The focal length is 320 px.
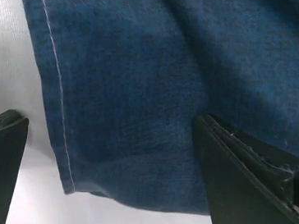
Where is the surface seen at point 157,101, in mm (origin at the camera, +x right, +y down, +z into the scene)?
(3, -5, 136)

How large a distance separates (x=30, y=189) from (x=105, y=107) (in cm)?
28.1

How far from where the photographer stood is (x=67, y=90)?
0.120m

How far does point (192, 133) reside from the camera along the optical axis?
0.503ft

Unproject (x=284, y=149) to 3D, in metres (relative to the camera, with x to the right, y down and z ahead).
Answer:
(0.056, 0.015, 0.142)

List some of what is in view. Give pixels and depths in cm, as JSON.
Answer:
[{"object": "pillowcase", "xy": [182, 30], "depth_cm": 12.3}]

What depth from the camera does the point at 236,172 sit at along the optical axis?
0.353 ft

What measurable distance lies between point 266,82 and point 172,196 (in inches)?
3.04

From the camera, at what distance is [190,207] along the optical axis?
18.1cm

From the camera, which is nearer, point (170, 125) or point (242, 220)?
point (242, 220)

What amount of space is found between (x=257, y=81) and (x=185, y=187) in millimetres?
68

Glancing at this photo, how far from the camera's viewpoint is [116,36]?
0.116 meters

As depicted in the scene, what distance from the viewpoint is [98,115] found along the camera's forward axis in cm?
13.1

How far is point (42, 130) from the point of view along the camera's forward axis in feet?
0.459

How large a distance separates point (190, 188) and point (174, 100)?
0.053m

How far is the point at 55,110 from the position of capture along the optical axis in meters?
0.124
